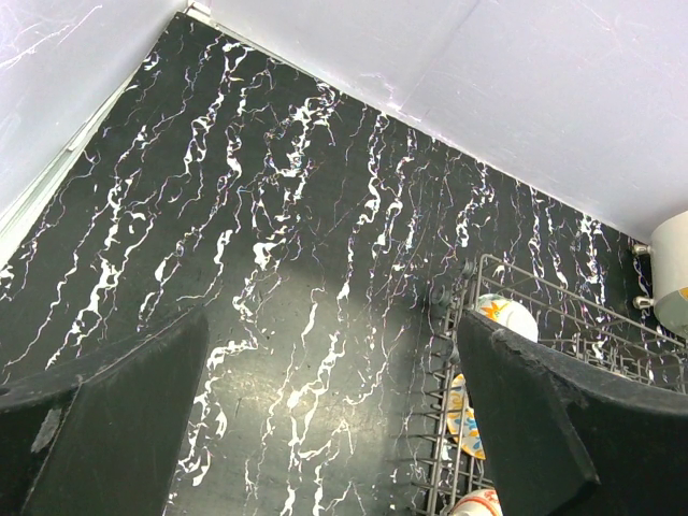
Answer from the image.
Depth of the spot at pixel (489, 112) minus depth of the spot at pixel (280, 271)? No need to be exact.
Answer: 15 centimeters.
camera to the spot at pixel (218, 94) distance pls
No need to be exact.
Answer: 64 centimeters.
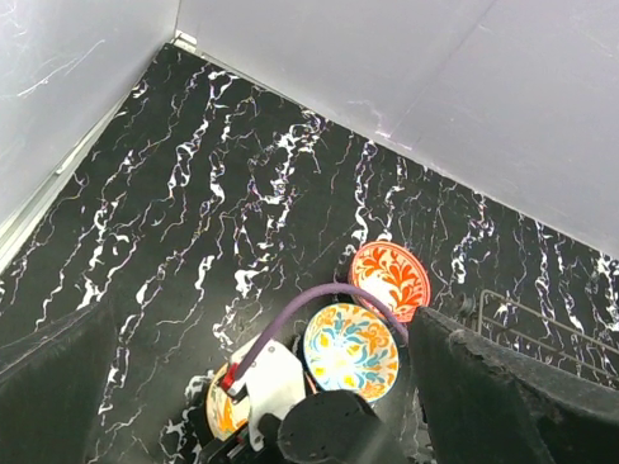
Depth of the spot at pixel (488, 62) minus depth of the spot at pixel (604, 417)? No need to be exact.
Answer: 67 centimeters.
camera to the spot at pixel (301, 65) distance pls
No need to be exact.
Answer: 81 centimeters.
